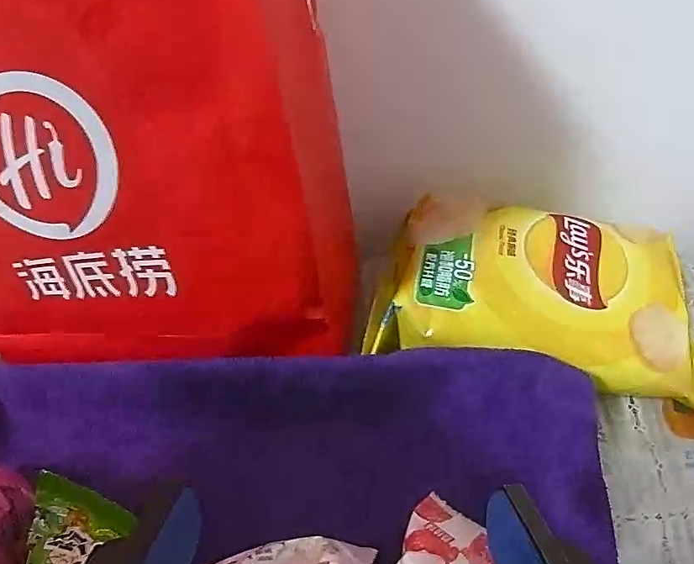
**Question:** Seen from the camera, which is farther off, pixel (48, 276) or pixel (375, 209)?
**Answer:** pixel (375, 209)

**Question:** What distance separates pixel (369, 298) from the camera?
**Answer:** approximately 31.0 cm

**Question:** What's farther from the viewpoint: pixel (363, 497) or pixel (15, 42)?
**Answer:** pixel (363, 497)

